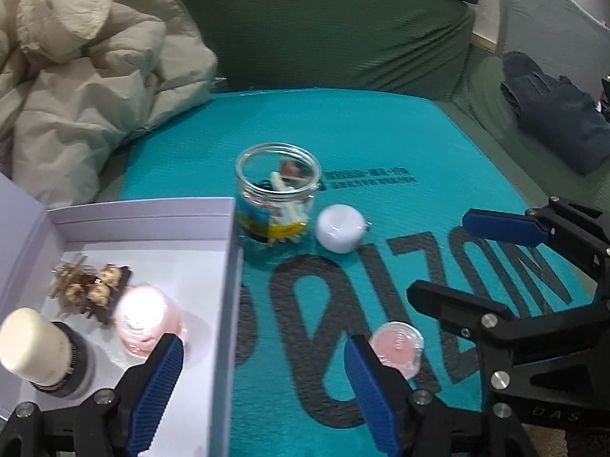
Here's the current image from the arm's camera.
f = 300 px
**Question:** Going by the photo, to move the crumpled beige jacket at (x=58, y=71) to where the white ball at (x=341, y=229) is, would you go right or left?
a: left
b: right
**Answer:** b

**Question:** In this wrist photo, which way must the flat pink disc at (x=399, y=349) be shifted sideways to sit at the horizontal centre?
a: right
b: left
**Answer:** b

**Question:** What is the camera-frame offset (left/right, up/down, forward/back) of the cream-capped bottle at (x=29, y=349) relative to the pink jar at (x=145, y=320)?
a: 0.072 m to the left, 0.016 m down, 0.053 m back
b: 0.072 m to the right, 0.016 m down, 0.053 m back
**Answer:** a

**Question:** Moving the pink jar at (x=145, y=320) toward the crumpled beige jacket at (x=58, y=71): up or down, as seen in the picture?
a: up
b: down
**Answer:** a

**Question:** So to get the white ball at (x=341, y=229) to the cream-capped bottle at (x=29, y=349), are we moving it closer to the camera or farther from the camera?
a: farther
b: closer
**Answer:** b

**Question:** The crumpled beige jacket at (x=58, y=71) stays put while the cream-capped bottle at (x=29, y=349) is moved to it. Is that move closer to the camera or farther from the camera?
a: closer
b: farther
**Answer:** b

